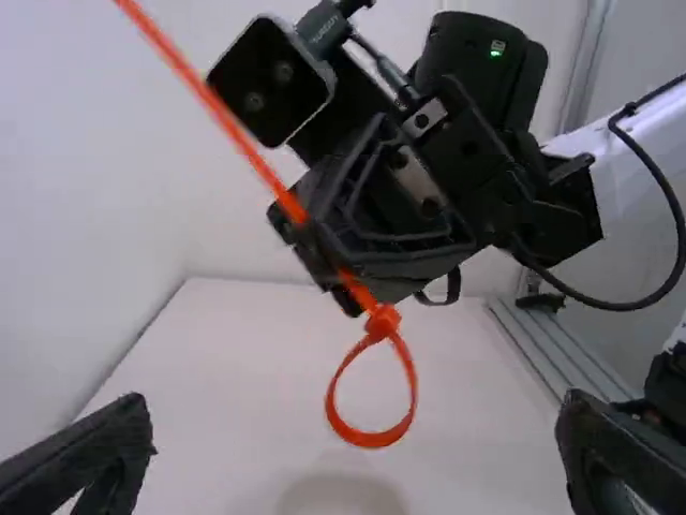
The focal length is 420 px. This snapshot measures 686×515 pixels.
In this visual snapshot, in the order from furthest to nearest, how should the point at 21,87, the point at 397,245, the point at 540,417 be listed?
1. the point at 540,417
2. the point at 21,87
3. the point at 397,245

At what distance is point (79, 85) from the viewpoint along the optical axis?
525mm

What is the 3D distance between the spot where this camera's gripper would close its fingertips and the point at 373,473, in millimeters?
451

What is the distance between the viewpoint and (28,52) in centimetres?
43.7

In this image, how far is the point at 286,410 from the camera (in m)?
0.580

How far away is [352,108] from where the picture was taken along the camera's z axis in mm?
198

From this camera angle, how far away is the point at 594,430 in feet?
0.263

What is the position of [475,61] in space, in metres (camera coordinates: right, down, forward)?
(0.067, -0.109, 0.227)

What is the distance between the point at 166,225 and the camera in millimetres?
839

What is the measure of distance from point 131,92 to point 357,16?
0.430 m

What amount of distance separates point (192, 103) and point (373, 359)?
61.1 cm

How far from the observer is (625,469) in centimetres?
7.1

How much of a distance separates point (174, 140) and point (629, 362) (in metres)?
1.228

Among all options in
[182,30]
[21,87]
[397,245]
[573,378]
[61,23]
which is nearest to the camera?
[397,245]

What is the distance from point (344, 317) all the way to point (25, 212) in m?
0.556

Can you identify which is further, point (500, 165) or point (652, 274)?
point (652, 274)

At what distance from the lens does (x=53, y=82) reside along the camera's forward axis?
47.6cm

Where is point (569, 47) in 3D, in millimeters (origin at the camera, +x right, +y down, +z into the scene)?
(430, -422, 818)

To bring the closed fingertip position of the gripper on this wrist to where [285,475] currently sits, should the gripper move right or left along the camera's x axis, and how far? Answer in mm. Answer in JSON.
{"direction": "left", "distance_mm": 77}

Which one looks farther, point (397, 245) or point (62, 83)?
point (62, 83)

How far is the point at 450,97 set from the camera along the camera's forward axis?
175 mm

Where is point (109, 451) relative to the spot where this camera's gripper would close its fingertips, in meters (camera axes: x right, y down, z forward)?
(-0.046, 0.001, -0.017)

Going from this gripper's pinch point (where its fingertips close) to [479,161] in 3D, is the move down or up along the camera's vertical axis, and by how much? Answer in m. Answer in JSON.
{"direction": "up", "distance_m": 0.077}

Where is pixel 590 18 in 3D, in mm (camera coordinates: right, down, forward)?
(443, -453, 772)

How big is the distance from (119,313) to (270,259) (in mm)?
368

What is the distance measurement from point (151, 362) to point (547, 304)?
77.4 centimetres

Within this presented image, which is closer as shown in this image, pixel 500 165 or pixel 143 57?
pixel 500 165
